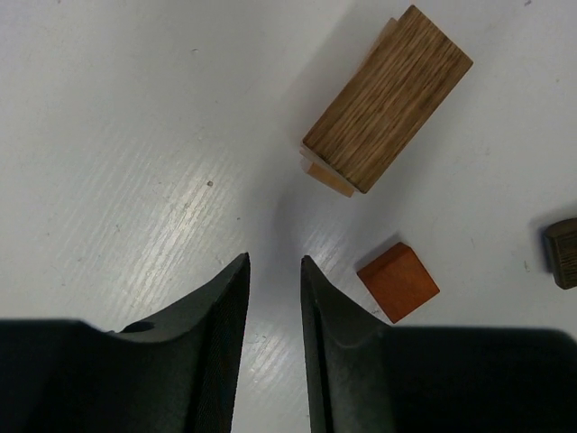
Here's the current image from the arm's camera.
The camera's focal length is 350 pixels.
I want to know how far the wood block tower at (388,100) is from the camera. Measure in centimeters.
Its depth is about 12.1 cm.
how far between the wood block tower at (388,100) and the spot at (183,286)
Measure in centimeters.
Somewhere around 13.5 cm.
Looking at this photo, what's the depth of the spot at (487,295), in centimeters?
Close to 19.6 cm.
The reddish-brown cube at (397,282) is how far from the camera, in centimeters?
The depth is 17.8 cm.
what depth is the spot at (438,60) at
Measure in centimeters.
Looks like 11.9 cm.
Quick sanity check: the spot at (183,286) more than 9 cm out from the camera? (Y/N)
Y
